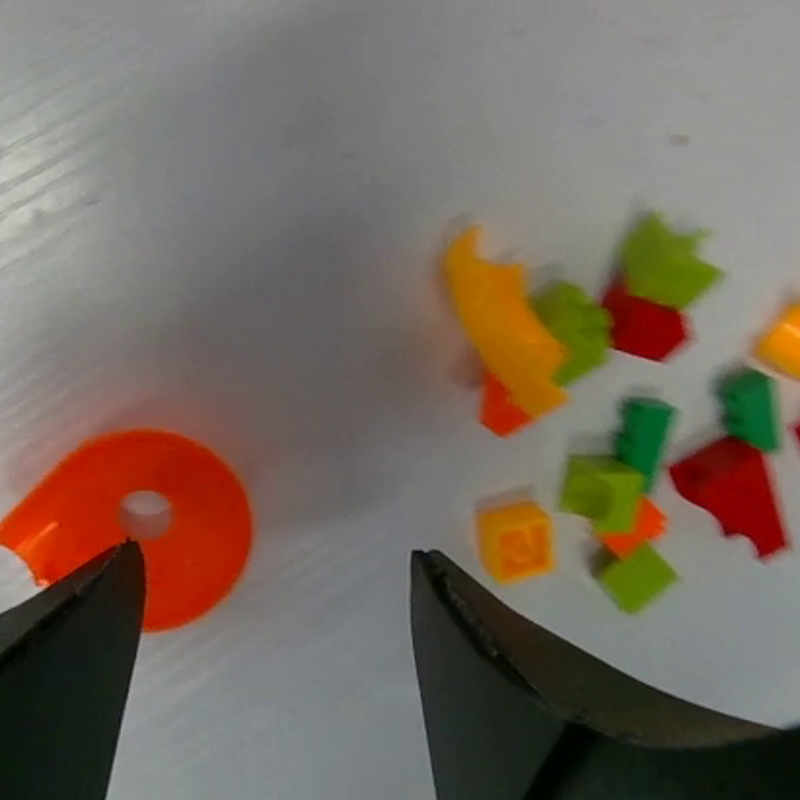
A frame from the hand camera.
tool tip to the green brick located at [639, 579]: 4 inches
